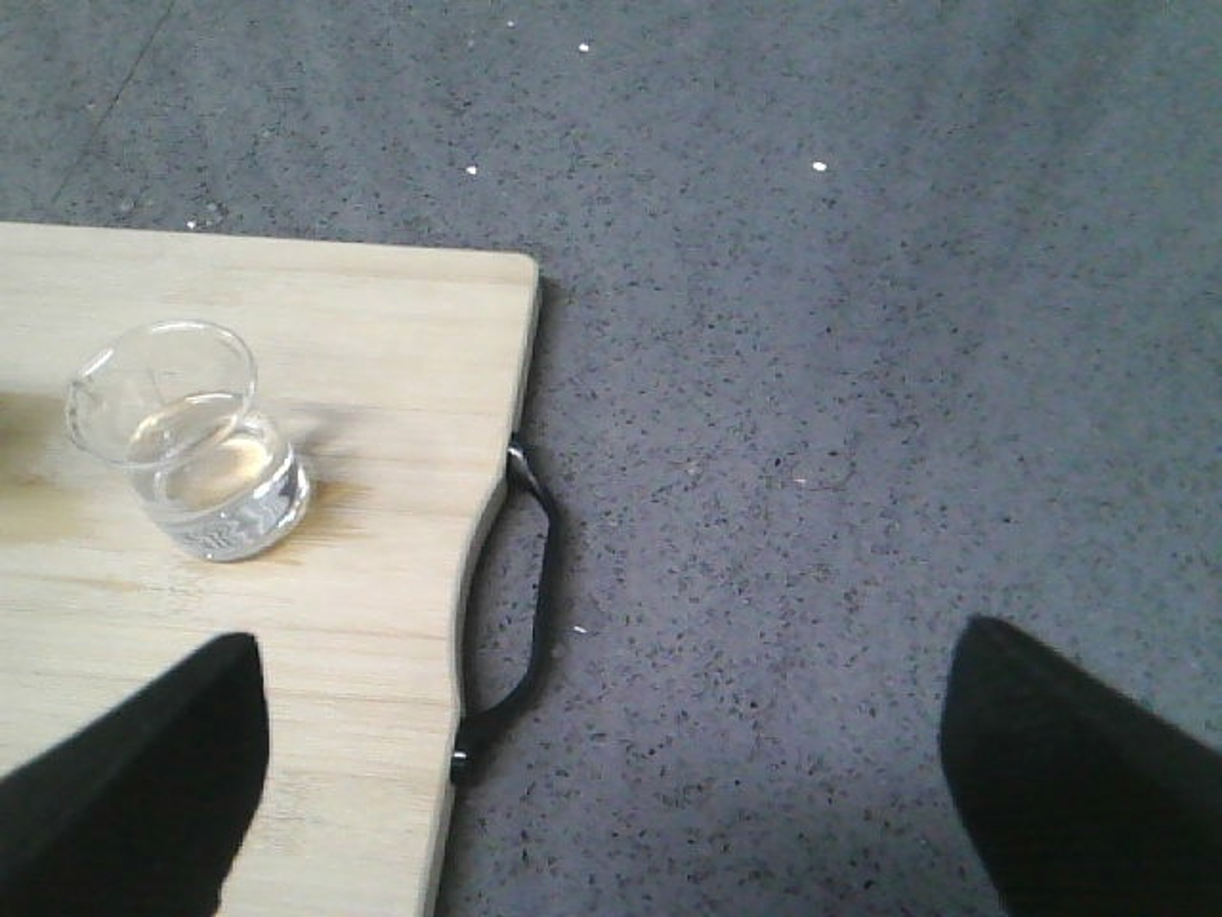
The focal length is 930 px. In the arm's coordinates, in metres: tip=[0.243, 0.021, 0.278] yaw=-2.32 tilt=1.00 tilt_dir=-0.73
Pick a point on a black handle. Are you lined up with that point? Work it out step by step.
Black handle: pixel (482, 726)
Where the gripper would land if it went straight down: below the picture
Offset right in the picture ≈ -0.046 m
Offset up in the picture ≈ 0.049 m
Picture right, in the arm's axes = (cos(yaw), sin(yaw)) = (cos(-2.32), sin(-2.32)) = (-0.681, -0.732)
Picture up, in the arm's axes = (-sin(yaw), cos(yaw)) = (0.732, -0.681)
Move = offset right · picture right + offset up · picture up = -0.046 · (-0.681, -0.732) + 0.049 · (0.732, -0.681) = (0.067, 0.000) m
Goal = tip + move = (0.243, 0.021) + (0.067, 0.000) = (0.310, 0.021) m
Distance to move = √(0.067² + 0.000²) = 0.067 m
Lined up (within 0.02 m)? 0.067 ≥ 0.02, so no
